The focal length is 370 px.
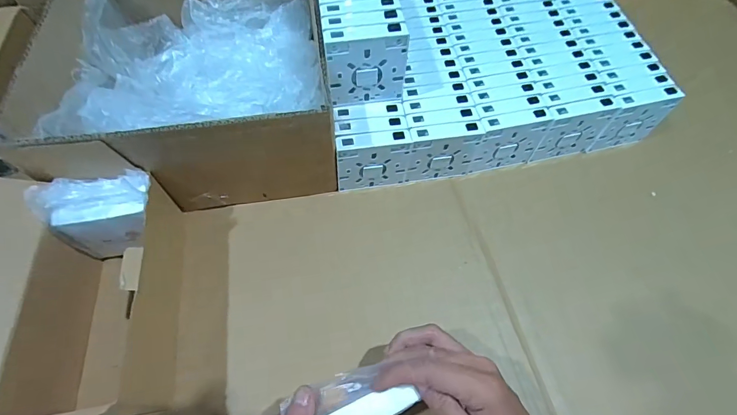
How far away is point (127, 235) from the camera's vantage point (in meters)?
0.385

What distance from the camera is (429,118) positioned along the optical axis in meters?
0.433

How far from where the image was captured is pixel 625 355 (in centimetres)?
40.0

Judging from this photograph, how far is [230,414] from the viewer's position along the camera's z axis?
1.156 ft

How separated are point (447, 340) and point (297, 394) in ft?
0.425

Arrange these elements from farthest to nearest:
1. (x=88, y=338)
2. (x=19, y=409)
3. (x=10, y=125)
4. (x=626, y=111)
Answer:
(x=626, y=111) → (x=88, y=338) → (x=10, y=125) → (x=19, y=409)

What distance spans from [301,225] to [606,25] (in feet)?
1.635

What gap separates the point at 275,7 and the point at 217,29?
0.093 meters

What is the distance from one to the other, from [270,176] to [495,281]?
0.288m

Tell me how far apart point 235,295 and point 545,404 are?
0.340m

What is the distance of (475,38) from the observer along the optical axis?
0.500 meters

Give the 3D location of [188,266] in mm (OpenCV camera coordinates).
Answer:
(-208, 68, 420)

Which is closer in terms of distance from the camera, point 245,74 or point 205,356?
point 205,356

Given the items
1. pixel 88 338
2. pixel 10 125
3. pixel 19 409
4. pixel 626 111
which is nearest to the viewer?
pixel 19 409

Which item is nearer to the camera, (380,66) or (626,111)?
(380,66)

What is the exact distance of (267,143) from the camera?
0.378m

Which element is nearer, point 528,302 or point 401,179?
point 528,302

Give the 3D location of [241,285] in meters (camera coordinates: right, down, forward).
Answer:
(-0.147, 0.090, 0.421)

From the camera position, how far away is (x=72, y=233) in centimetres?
36.0

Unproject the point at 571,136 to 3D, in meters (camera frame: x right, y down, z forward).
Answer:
(0.261, -0.092, 0.482)

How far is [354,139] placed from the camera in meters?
0.412

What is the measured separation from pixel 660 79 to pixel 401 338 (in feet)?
1.484

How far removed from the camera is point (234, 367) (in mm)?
374
